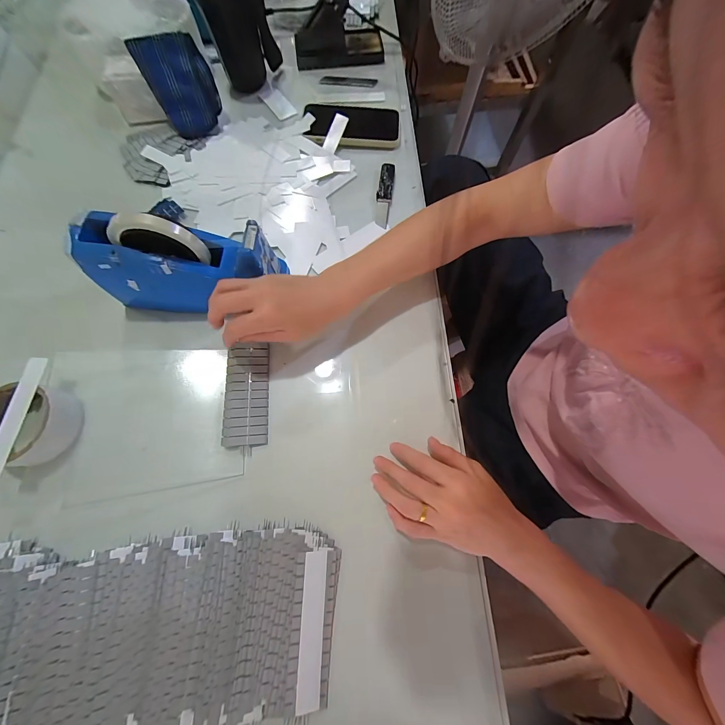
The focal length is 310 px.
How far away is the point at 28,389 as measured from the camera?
33.1 centimetres

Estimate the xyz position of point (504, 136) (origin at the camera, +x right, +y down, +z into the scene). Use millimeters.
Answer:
(623, -986, 1341)

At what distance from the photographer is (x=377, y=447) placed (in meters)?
0.365

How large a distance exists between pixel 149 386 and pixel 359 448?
266 mm

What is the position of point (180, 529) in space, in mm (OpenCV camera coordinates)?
(-190, 175, 320)

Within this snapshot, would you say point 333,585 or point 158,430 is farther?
point 158,430

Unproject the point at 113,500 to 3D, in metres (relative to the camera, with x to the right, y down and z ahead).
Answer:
(-0.271, 0.150, 0.334)

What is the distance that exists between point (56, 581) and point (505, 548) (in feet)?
1.410

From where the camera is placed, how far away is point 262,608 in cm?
28.7

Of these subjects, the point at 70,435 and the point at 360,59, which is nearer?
the point at 70,435

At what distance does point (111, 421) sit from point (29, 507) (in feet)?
0.377

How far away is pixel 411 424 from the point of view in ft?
1.215

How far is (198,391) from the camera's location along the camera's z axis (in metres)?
0.373

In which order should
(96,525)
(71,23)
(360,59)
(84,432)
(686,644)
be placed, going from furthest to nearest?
1. (360,59)
2. (71,23)
3. (84,432)
4. (96,525)
5. (686,644)

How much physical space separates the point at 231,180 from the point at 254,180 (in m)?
0.035

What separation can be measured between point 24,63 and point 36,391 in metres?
0.769

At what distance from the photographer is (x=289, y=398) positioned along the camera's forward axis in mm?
372

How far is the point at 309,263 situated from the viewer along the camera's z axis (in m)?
0.431

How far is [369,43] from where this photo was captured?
58.3 cm

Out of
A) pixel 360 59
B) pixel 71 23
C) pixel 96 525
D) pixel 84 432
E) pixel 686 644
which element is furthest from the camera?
pixel 360 59

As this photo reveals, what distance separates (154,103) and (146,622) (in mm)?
691

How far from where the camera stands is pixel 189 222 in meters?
0.455

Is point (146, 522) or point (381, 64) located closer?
point (146, 522)
